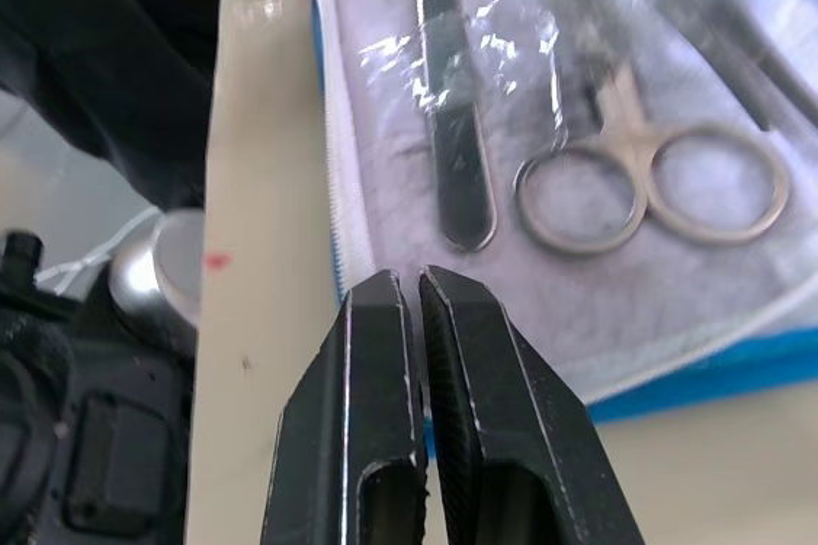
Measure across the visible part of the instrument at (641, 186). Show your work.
Physical size ~ 3.5 cm
Opposite edges: (567, 143), (738, 243)
Apparent size = sqrt((738 - 567)**2 + (243 - 143)**2) = 198 px
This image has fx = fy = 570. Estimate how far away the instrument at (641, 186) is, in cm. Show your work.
Depth = focal length * physical size / apparent size = 570 * 3.5 / 198 = 10.1 cm
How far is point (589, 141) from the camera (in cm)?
11.2
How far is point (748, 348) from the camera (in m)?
0.086
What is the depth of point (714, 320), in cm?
8.9
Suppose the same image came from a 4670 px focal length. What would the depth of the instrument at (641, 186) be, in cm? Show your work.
Depth = focal length * physical size / apparent size = 4670 * 3.5 / 198 = 82.6 cm
